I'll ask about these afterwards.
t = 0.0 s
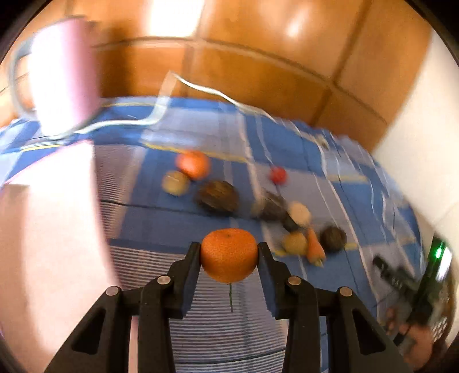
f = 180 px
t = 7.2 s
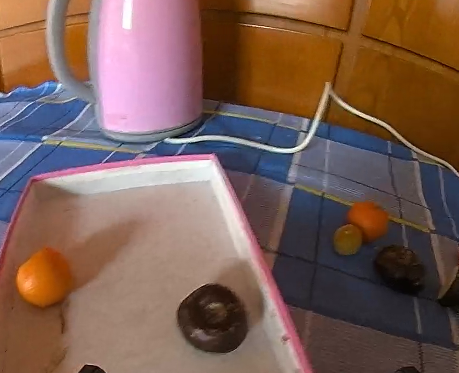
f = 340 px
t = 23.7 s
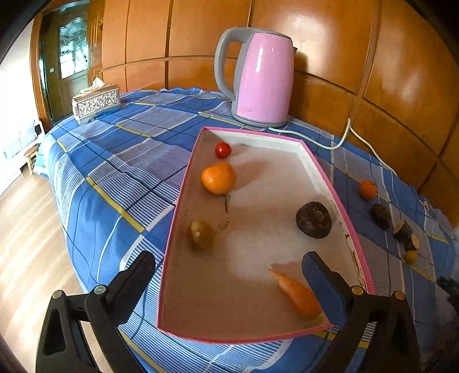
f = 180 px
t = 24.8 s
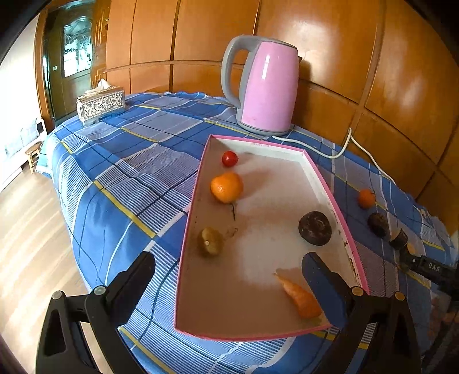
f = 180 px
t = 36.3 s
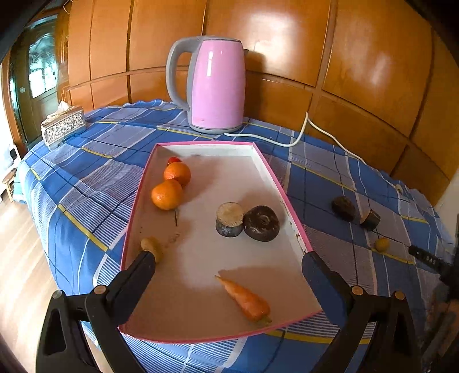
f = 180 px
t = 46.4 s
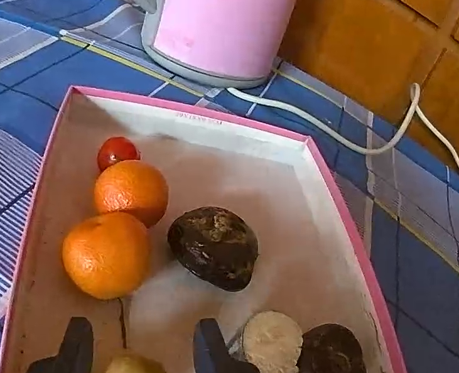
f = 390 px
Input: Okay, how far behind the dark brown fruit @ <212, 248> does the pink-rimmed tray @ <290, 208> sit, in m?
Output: 0.088 metres.
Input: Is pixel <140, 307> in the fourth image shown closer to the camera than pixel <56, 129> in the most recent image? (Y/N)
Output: Y.
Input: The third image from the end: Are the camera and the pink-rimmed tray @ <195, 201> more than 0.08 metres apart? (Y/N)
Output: Y.
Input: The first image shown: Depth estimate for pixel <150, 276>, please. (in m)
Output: 0.142 metres.
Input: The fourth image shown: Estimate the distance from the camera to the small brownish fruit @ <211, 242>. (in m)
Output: 0.162 metres.
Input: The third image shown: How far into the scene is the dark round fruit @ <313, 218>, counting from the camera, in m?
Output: 0.176 metres.
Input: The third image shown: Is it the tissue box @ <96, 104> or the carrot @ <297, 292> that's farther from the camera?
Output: The tissue box.
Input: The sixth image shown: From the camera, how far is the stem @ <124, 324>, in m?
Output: 0.165 metres.
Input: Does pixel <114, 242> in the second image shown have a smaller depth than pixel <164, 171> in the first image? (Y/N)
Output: N.
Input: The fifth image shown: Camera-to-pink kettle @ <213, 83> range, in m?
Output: 0.327 metres.
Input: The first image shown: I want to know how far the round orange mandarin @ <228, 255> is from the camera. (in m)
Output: 0.099 metres.
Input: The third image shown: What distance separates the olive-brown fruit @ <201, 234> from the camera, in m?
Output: 0.151 metres.
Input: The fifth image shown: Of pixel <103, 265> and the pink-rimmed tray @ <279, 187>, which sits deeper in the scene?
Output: The pink-rimmed tray @ <279, 187>.
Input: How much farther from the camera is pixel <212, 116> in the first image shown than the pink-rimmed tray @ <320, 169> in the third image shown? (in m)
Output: 0.099 metres.
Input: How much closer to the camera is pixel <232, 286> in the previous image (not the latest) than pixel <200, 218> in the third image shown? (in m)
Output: 0.038 metres.
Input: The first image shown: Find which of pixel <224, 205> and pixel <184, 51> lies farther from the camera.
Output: Pixel <184, 51>.
